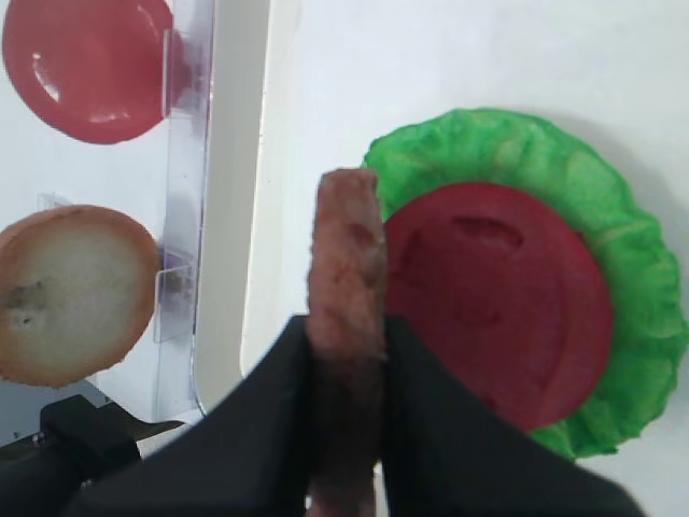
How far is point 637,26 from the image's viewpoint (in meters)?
0.155

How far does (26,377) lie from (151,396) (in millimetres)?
103

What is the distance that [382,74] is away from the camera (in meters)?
0.210

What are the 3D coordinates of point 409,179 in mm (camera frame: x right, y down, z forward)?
(22, -22, 184)

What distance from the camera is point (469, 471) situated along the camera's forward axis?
6.1 centimetres

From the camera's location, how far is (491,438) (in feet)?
0.230

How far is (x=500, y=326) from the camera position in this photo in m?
0.161

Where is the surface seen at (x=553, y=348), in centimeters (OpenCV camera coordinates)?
(5.9, 3.0, 15.1)

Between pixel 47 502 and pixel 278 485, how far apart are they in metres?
0.408

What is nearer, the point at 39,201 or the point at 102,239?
the point at 102,239

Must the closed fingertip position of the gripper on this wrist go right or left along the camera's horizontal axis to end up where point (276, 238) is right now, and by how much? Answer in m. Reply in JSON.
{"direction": "left", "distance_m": 0.035}

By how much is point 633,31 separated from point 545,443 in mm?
126

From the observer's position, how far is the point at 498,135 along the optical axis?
0.162 metres

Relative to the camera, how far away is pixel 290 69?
239 mm

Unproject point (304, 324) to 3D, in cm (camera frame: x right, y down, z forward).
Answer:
(-0.9, 1.8, 11.1)

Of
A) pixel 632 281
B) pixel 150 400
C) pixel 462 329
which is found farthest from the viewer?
pixel 150 400

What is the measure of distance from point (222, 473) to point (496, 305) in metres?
0.117

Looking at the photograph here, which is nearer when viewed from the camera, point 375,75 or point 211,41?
point 375,75

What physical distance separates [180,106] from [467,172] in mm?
178

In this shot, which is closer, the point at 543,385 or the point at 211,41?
the point at 543,385

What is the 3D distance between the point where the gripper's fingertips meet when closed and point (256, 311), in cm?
15.8

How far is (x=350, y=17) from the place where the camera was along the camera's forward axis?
21.6 centimetres

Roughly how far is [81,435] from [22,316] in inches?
7.16

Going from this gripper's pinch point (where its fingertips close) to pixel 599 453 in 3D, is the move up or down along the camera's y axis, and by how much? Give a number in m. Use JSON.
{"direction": "down", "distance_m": 0.036}

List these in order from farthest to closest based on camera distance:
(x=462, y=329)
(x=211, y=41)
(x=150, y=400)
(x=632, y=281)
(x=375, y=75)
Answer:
(x=150, y=400) > (x=211, y=41) > (x=375, y=75) > (x=462, y=329) > (x=632, y=281)

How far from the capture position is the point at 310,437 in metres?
0.102

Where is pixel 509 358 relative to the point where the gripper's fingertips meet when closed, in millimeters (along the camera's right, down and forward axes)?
(50, 10, 37)
